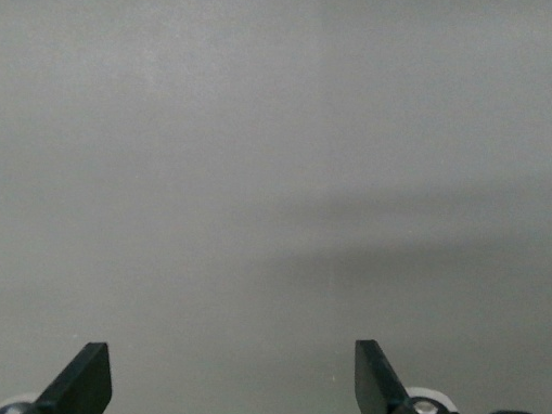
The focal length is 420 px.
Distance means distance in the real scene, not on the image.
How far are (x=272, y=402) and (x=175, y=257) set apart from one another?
0.880 feet

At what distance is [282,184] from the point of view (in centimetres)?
55.3

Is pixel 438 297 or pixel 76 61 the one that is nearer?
pixel 76 61

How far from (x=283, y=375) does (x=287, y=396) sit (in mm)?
36

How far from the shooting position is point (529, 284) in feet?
1.934

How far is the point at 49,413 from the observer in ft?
0.364

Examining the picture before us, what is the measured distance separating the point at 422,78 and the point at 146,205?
1.272ft

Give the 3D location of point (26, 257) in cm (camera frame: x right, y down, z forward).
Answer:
(-35.0, 7.1, 57.2)

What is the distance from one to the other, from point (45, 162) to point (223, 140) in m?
0.240

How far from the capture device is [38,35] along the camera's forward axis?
50.6cm

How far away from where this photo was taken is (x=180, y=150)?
0.541m

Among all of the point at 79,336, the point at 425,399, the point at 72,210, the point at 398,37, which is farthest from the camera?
the point at 79,336

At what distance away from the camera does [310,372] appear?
24.34 inches

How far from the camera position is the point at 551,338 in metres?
0.609

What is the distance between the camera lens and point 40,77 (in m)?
0.517

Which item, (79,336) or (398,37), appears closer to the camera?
(398,37)

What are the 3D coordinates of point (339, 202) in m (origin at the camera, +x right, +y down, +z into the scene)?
(0.084, -0.006, 0.559)

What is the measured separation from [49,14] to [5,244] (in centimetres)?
31.1

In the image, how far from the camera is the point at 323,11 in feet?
1.656

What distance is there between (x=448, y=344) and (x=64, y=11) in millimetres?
676

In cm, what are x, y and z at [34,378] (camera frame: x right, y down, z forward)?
(-36.7, 26.1, 61.7)

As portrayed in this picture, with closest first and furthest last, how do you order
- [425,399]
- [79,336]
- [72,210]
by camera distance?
1. [425,399]
2. [72,210]
3. [79,336]

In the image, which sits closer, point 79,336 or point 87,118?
point 87,118
